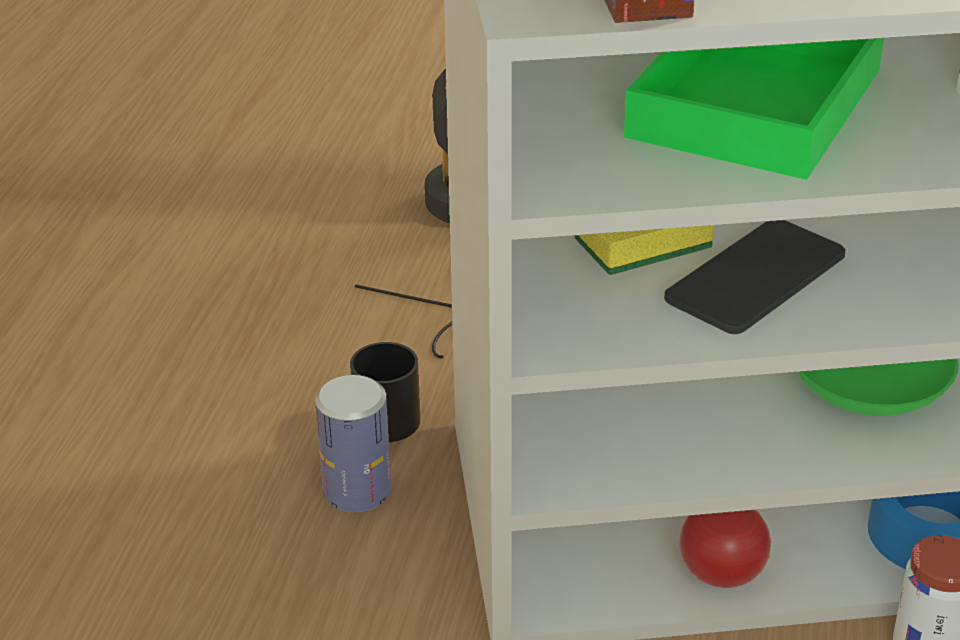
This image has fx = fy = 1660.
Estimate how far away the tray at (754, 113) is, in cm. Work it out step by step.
Real size ≈ 18.2 cm
Opposite edges: (625, 122), (854, 107)
Size in the image = √((854 − 625)² + (122 − 107)²) = 229 px
Depth = focal length × real size / size in the image = 1660 × 18.2 / 229 = 131.9 cm
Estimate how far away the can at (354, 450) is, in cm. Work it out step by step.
Real size ≈ 13.4 cm
Opposite edges: (348, 375), (360, 512)
Size in the image = √((360 − 348)² + (512 − 375)²) = 138 px
Depth = focal length × real size / size in the image = 1660 × 13.4 / 138 = 161.2 cm
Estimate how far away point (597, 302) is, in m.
1.345
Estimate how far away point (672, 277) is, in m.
1.373
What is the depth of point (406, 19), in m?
2.467
